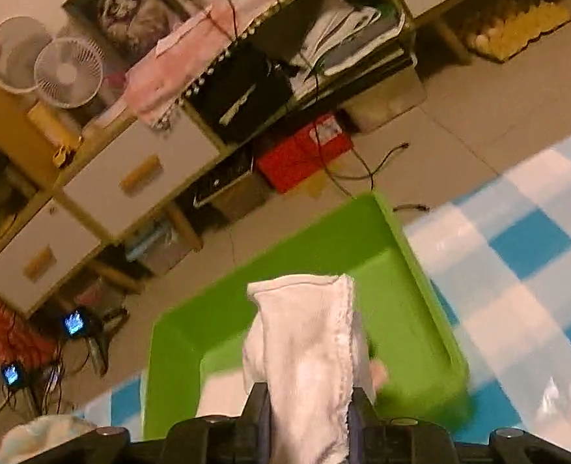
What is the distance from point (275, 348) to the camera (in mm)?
137

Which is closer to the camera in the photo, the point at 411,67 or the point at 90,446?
the point at 90,446

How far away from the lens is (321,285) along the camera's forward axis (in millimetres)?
157

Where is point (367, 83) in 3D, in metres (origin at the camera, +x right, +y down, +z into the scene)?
(0.189, -0.352, 1.099)

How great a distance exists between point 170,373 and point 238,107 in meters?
0.732

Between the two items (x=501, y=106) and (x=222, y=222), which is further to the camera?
(x=222, y=222)

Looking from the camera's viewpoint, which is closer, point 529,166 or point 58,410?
point 529,166

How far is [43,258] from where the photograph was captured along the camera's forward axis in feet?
3.882

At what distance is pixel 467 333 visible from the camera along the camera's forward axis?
0.326 metres

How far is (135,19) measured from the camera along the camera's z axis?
3.843ft

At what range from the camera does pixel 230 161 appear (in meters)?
1.203

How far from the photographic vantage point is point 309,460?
117 mm

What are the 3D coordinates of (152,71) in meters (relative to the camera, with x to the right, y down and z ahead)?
(-0.310, -0.381, 1.069)

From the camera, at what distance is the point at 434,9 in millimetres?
1010

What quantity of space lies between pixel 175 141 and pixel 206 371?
75.0 centimetres

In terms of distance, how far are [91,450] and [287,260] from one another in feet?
1.145

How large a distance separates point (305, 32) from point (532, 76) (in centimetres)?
54.4

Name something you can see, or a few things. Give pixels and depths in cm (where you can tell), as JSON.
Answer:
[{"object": "green tray", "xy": [424, 315]}, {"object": "white cloth", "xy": [303, 354], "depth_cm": 13.6}]
